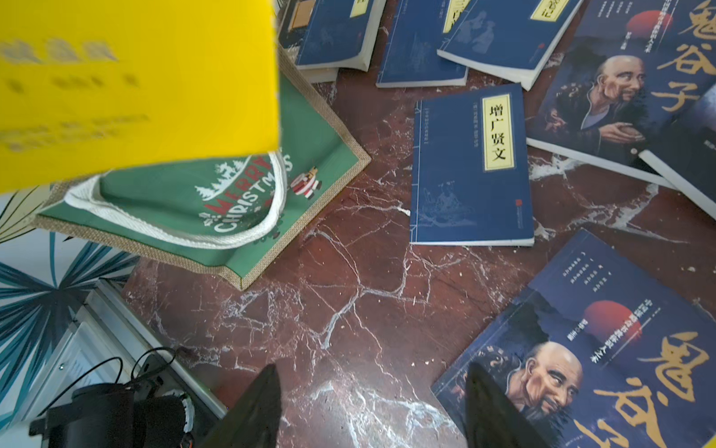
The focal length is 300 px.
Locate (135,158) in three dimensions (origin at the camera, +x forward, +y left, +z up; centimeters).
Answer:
(10.8, 7.8, 2.2)

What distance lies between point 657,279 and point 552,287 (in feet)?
0.291

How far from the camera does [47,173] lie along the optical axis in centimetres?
10.1

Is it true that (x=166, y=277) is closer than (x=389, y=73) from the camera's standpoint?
No

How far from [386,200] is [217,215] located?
0.197 metres

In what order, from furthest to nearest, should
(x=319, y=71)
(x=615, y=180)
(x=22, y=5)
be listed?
(x=319, y=71) → (x=615, y=180) → (x=22, y=5)

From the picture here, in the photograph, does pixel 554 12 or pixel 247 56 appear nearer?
pixel 247 56

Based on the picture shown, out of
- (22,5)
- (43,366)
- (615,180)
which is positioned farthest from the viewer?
(43,366)

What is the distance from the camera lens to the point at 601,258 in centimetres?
27.5

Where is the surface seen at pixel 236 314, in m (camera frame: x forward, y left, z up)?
(0.433, 0.168, -0.116)

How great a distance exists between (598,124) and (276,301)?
423 mm

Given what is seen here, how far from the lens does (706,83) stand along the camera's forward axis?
27.1 centimetres

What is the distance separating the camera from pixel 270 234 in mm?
396

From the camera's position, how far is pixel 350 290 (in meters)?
0.376

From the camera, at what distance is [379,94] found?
43.9 cm

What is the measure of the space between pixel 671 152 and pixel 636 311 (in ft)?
0.446

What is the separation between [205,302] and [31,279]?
294 mm

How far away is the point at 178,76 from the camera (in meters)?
0.097

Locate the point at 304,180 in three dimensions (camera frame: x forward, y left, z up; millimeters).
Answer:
(372, 66, 51)

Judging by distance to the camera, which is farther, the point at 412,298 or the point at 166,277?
the point at 166,277

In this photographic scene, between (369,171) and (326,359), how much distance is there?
0.227m

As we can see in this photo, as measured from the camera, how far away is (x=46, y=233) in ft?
1.613

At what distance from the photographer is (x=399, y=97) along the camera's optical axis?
42.4 centimetres
